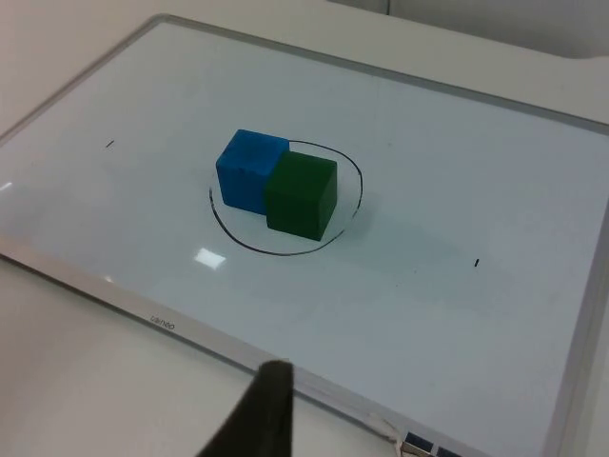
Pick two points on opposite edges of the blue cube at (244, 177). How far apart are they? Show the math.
Real span ≈ 6.9 cm
Endpoints: (234, 207), (260, 133)
Apparent span = √((260 - 234)² + (207 - 133)²) = 78 px
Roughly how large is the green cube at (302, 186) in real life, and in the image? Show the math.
Real span ≈ 6.8 cm
Endpoints: (291, 234), (310, 156)
Apparent span = √((310 - 291)² + (234 - 156)²) = 80 px
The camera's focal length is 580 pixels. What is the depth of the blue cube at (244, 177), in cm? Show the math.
Distance = focal length × real span / apparent span = 580 × 6.9 / 78 = 51.3 cm
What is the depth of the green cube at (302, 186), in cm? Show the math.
Distance = focal length × real span / apparent span = 580 × 6.8 / 80 = 49.3 cm
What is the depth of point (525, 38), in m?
0.730
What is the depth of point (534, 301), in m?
0.450
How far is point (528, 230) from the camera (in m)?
0.496
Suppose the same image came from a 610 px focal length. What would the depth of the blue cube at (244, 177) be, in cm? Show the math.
Distance = focal length × real span / apparent span = 610 × 6.9 / 78 = 54.0 cm
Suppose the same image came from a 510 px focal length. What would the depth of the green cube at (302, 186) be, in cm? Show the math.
Distance = focal length × real span / apparent span = 510 × 6.8 / 80 = 43.4 cm
